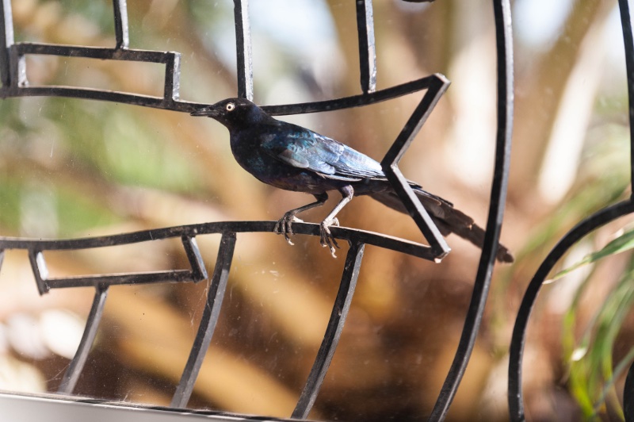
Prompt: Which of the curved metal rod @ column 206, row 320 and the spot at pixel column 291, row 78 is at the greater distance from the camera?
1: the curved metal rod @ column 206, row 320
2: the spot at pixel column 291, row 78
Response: 2

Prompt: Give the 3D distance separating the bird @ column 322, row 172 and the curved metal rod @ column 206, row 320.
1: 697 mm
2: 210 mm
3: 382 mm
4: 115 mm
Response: 2

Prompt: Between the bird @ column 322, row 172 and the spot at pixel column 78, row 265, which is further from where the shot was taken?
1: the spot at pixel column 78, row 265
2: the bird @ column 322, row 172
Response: 1

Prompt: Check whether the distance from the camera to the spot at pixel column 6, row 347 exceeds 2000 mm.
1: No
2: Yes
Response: 1

